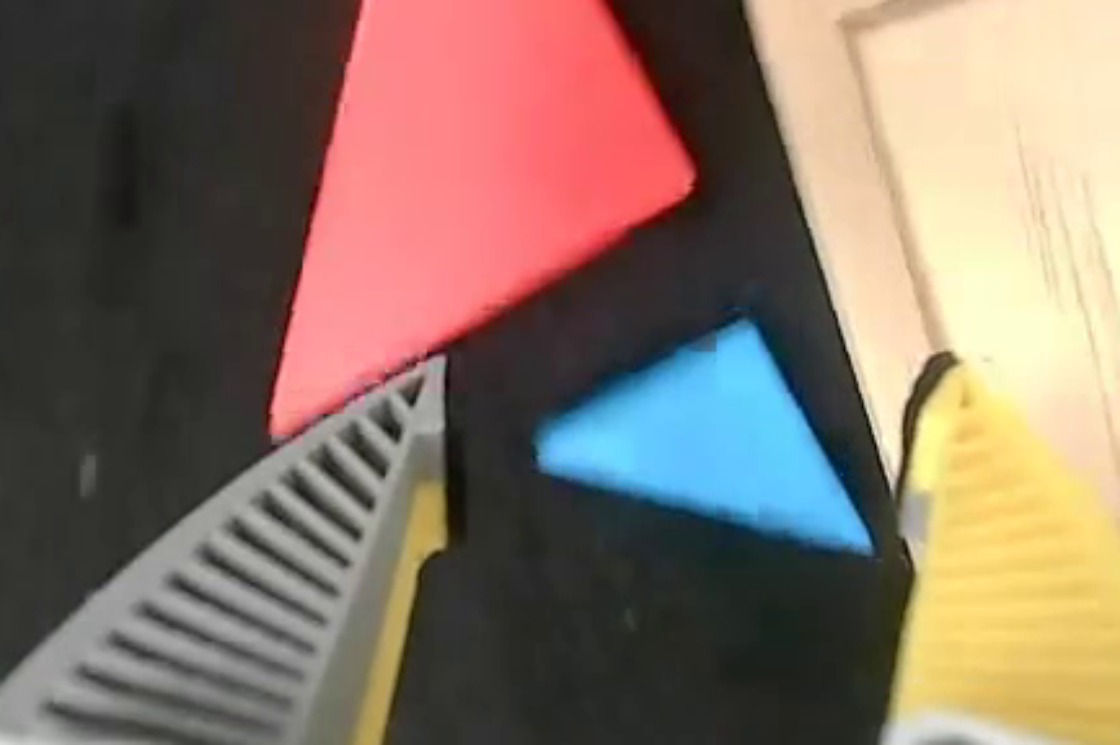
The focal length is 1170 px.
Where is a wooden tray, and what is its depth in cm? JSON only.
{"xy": [1077, 84], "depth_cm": 14.6}
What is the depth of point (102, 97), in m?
0.16
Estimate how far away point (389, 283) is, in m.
0.15
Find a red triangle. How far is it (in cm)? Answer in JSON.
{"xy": [503, 143], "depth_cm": 14.4}
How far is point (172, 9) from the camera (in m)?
0.16
